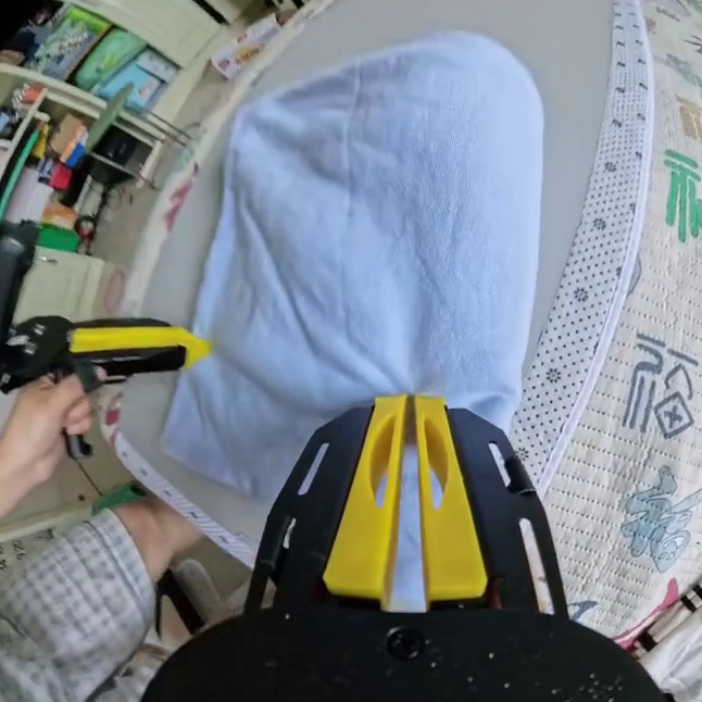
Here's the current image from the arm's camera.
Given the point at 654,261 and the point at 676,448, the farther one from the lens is the point at 654,261.
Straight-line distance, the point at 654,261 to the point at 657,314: 53 millimeters.
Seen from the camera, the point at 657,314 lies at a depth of 183 millimeters.
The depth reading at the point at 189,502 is 372 millimeters.
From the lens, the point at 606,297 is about 201 millimeters away.
